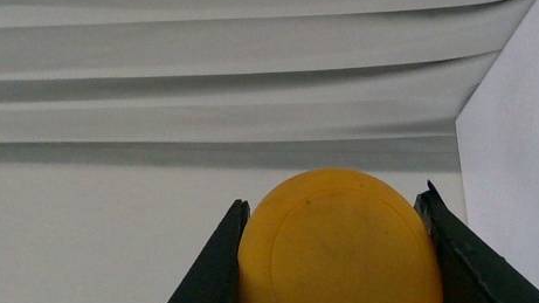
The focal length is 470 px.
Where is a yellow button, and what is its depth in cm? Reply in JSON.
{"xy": [341, 286], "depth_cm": 7.7}
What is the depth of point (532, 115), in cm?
52.4
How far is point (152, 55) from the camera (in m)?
0.552
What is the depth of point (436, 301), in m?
0.080
